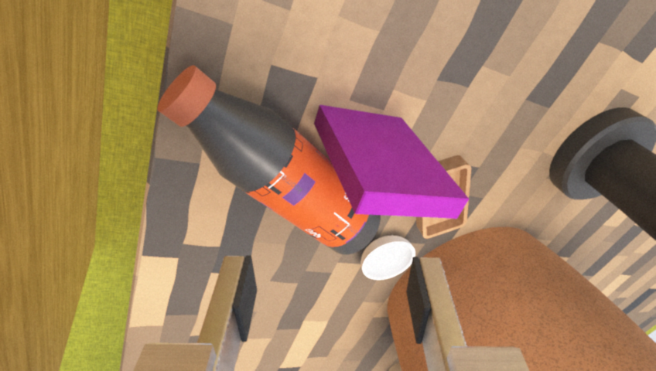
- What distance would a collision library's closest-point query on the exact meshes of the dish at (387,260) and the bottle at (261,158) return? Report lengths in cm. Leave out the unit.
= 5.2
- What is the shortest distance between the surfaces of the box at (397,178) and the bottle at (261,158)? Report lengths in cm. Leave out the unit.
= 0.6
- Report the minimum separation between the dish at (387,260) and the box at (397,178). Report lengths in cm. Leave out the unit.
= 10.2
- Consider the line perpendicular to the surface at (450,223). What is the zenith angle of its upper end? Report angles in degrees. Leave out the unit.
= 87
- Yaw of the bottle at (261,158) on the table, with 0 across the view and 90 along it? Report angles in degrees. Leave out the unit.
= 51
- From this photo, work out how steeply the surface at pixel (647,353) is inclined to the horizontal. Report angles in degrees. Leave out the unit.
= 89
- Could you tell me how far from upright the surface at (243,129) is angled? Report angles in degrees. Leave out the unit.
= 51
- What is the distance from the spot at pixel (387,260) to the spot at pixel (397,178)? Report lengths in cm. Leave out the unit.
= 18.8
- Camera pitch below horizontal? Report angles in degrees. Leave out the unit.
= 49
